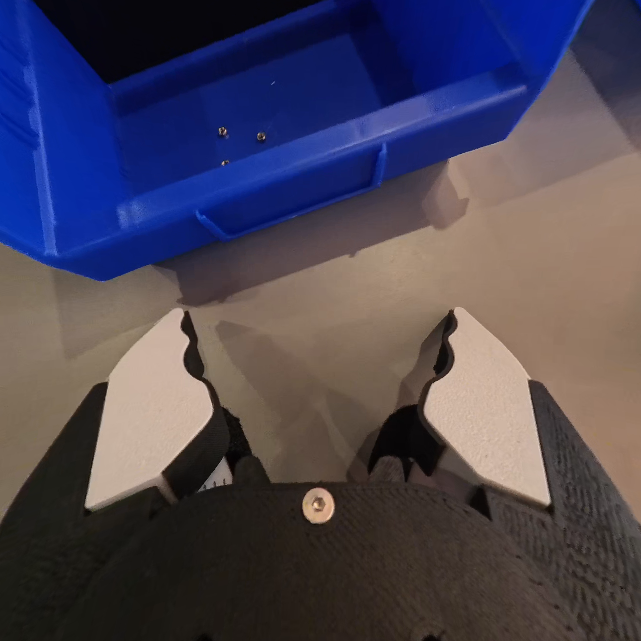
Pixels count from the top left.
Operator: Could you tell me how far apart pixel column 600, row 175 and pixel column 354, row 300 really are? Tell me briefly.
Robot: 5.8 inches
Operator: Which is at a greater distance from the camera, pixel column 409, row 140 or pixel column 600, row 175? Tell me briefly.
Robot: The more distant is pixel column 600, row 175.
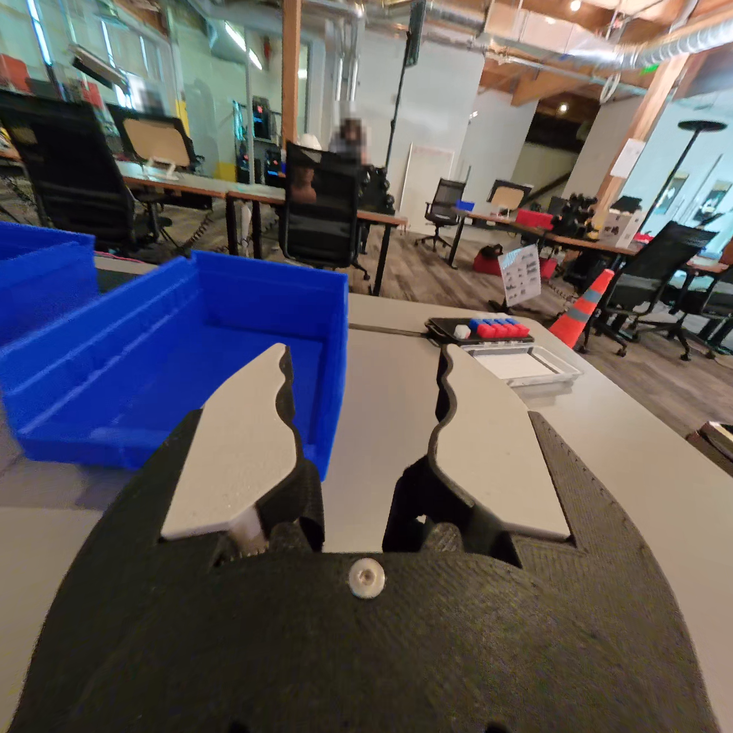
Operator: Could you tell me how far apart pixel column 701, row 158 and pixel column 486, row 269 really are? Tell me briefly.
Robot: 153.2 inches
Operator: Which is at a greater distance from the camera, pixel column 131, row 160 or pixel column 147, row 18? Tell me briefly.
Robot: The more distant is pixel column 147, row 18.
